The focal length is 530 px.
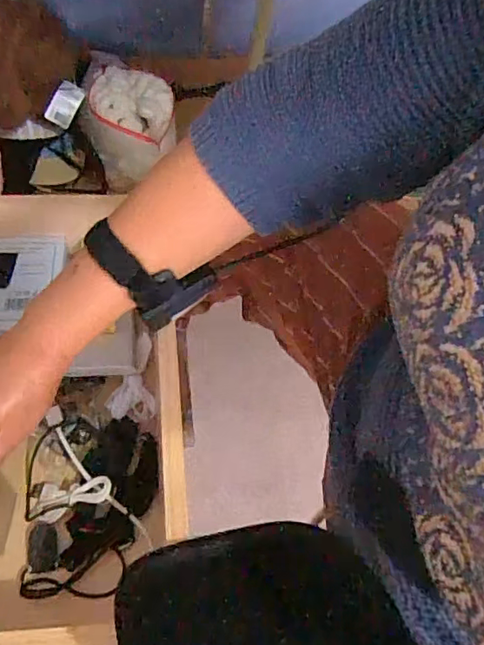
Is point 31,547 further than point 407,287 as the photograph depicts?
Yes

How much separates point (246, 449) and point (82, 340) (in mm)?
546

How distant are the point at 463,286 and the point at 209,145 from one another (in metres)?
0.18

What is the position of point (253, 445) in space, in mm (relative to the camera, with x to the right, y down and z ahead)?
(11, 190, 876)

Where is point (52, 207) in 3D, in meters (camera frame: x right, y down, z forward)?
(-0.211, -0.129, 0.556)

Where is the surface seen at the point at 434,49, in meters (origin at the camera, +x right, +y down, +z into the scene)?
(0.082, -0.120, 0.229)

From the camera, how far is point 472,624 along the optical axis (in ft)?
0.78

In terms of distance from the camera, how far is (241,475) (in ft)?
2.85

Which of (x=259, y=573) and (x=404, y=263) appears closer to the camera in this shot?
(x=404, y=263)

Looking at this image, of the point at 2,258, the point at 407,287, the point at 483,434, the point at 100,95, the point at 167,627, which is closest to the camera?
the point at 483,434

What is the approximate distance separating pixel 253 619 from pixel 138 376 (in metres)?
0.27

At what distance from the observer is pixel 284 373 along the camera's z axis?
87.6cm

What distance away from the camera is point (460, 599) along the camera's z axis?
24.5 cm

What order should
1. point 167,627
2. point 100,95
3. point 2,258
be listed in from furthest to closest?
point 100,95
point 2,258
point 167,627

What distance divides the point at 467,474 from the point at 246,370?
0.65m

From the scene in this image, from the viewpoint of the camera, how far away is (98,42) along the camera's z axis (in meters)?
0.95

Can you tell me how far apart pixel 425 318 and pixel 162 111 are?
2.455ft

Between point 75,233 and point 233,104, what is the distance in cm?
32.4

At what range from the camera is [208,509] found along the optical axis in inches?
33.41

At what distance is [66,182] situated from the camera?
987mm

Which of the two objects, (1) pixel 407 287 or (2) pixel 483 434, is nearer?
(2) pixel 483 434

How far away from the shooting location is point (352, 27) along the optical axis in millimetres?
256

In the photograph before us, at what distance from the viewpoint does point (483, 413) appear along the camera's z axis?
0.21 meters
